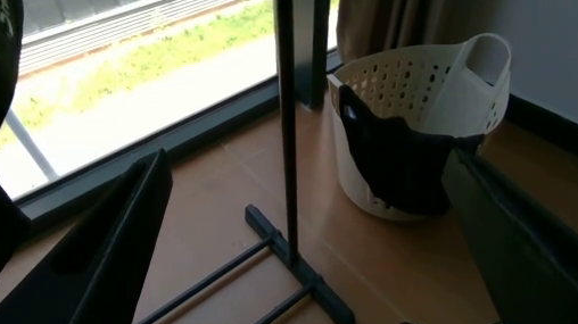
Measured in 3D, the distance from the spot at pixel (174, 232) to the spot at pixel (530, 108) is one hundred twenty-one centimetres.
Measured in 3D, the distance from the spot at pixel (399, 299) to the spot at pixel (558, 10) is ninety-four centimetres.
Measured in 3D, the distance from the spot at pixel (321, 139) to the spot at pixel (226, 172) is thirty-five centimetres.
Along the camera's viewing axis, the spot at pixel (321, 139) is one hundred thirty-two centimetres out.
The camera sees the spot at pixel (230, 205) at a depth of one hundred eleven centimetres.
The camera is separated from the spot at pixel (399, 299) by eighty-five centimetres.
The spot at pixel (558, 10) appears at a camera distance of one hundred eight centimetres.
